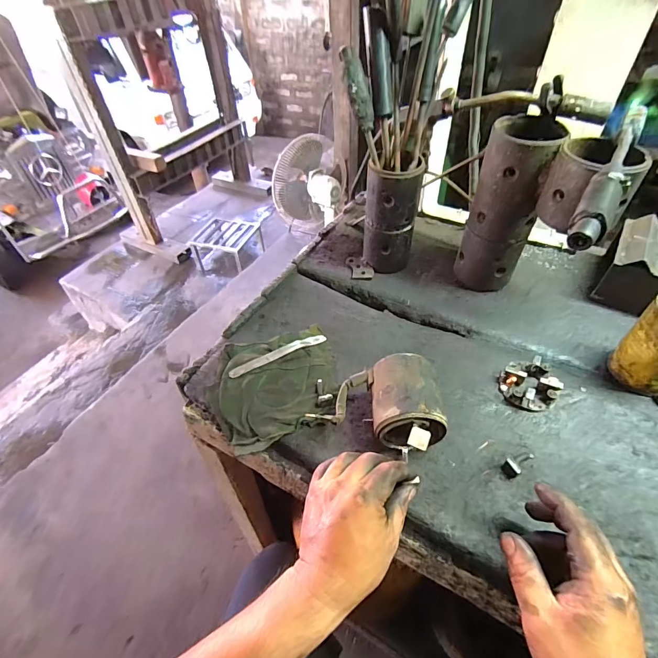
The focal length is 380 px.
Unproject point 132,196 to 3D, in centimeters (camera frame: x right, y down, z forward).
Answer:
(-123.1, -83.3, 238.3)

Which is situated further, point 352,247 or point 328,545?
point 352,247

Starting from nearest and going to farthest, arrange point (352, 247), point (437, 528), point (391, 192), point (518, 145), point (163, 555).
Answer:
point (437, 528) → point (518, 145) → point (391, 192) → point (352, 247) → point (163, 555)

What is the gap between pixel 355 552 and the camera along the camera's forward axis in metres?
0.331

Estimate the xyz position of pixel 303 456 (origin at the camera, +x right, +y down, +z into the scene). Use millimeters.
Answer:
(-30, 152, 453)

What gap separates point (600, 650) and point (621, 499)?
19.0 centimetres

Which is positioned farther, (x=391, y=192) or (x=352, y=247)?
(x=352, y=247)

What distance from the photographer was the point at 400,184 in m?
0.531

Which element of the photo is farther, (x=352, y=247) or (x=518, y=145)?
(x=352, y=247)

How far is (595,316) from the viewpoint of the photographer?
56.4 centimetres

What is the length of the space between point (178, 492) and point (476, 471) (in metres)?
1.178

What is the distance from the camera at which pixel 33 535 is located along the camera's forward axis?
1.181 metres

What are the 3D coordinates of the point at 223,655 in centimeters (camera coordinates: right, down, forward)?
(-8.5, 26.3, 30.6)

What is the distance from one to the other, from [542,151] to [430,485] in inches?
16.05

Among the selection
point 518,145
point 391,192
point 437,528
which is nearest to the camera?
point 437,528

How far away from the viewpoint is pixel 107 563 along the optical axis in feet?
3.664

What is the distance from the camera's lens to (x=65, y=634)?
0.995 meters

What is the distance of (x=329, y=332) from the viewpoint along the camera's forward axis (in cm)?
57.9

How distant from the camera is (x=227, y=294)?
1.951 meters

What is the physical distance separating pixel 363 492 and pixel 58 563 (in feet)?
4.074

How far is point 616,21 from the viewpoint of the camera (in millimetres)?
568

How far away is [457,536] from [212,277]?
2.395m

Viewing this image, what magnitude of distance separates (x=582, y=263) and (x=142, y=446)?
148.1 centimetres
